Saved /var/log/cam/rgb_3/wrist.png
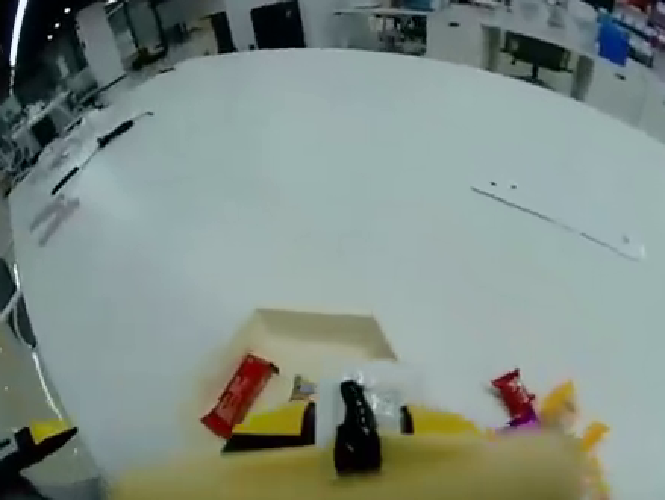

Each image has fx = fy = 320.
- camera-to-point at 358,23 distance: 97.5 inches
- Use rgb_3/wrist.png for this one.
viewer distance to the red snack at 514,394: 8.8 inches
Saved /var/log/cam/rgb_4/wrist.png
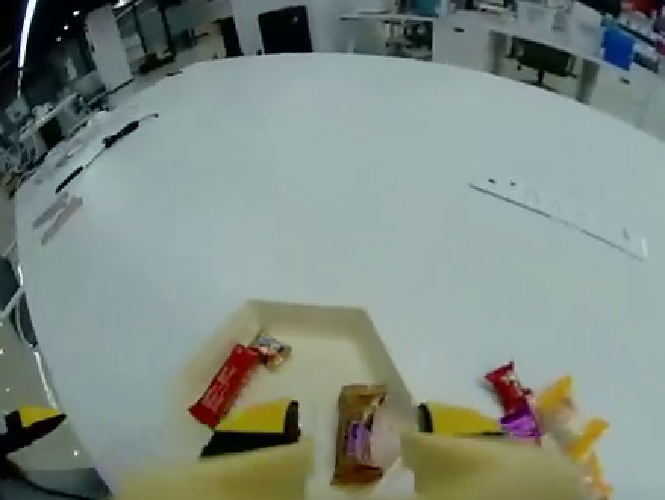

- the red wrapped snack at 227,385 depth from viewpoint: 9.9 inches
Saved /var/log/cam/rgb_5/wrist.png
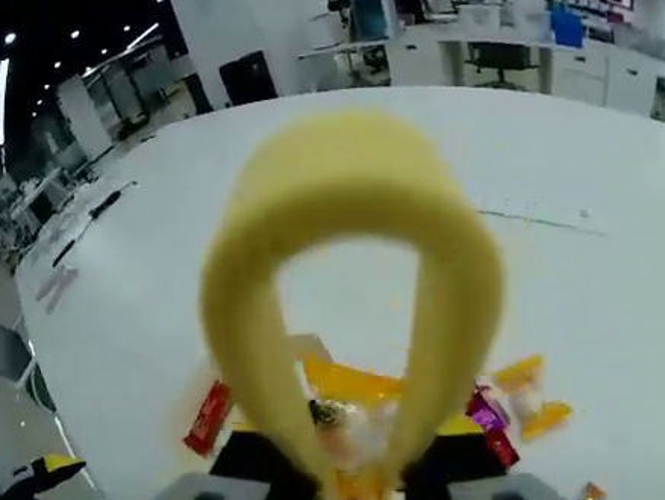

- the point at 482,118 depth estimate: 24.6 inches
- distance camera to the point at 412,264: 14.7 inches
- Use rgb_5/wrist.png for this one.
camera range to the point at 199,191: 27.4 inches
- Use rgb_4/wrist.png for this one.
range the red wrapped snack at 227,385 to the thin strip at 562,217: 17.7 inches
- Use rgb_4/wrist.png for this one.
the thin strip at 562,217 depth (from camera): 13.8 inches
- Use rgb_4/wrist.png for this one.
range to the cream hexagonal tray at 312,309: 11.0 inches
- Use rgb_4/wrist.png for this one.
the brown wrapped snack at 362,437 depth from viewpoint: 8.1 inches
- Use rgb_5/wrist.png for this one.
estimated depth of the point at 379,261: 15.5 inches
